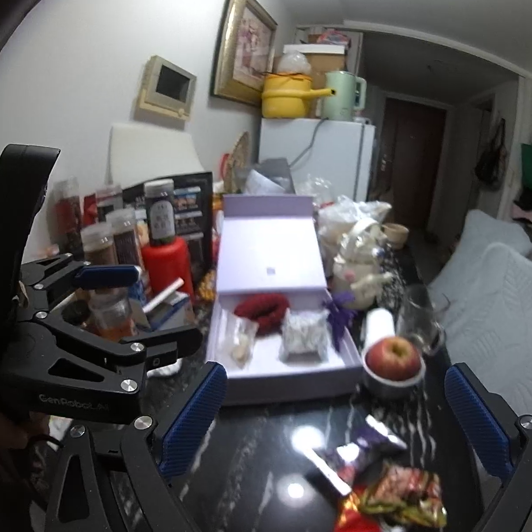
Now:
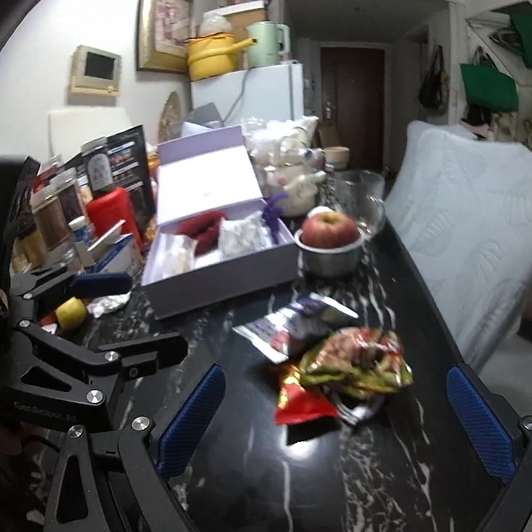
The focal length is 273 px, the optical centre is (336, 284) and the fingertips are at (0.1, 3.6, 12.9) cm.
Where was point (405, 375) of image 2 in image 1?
[441, 516]
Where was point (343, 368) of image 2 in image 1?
[394, 502]
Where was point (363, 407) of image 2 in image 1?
[401, 527]
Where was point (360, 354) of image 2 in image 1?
[409, 494]
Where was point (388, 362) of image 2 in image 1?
[430, 503]
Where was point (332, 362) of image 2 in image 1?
[387, 497]
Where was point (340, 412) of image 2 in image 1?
[382, 529]
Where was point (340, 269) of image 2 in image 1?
[396, 395]
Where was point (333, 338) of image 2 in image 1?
[390, 477]
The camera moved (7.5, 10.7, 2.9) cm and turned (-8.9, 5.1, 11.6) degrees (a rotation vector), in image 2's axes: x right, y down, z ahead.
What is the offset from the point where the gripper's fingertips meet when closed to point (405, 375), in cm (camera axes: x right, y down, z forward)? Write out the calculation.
Match in image 1: (441, 516)
Lens distortion: too large to triangulate
Estimated depth ≈ 19.4 cm
Right of the camera ≈ 5.2 cm
Down from the camera ≈ 6.9 cm
Offset = (right, down, depth) - fingertips = (5.2, 6.9, 19.4) - (0.1, 3.6, 12.9) = (5.1, 3.3, 6.5) cm
Would closing now pinch that exact spot? no
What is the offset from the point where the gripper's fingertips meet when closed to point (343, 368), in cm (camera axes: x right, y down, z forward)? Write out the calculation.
Match in image 1: (394, 502)
Lens distortion: too large to triangulate
Estimated depth ≈ 22.0 cm
Right of the camera ≈ 0.6 cm
Down from the camera ≈ 7.0 cm
Offset = (right, down, depth) - fingertips = (0.6, 7.0, 22.0) - (0.1, 3.6, 12.9) = (0.5, 3.4, 9.1) cm
Would closing now pinch that exact spot? no
